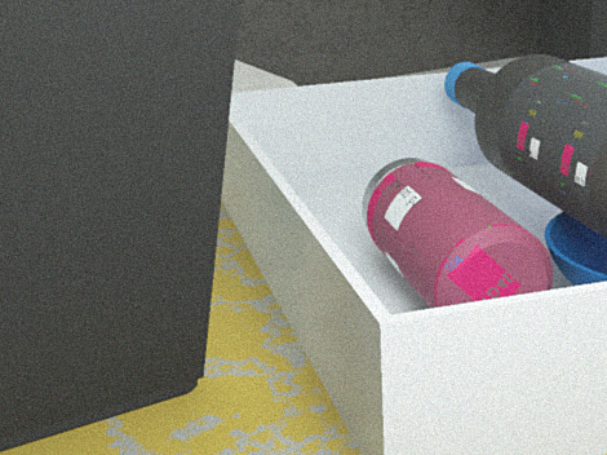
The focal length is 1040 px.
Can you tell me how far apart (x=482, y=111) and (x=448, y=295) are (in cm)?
16.4

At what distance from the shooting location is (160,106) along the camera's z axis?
0.378m

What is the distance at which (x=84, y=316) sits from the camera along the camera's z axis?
16.66 inches

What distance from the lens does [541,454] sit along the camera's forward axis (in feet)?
1.340

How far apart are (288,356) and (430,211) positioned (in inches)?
4.08

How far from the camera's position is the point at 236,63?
1977 mm

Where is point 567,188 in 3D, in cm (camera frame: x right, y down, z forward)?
(13.2, -2.0, 51.5)

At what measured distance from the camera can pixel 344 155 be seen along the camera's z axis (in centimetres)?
77.1

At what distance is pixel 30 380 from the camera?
1.413ft

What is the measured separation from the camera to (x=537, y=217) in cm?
67.9

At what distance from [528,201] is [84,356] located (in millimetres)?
376

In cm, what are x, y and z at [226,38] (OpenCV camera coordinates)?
(-2.7, -6.6, 37.3)

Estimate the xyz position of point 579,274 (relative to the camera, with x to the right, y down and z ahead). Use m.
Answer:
(0.136, 0.023, 0.504)

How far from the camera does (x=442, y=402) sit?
0.389 metres

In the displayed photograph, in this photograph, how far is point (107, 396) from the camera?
460 mm
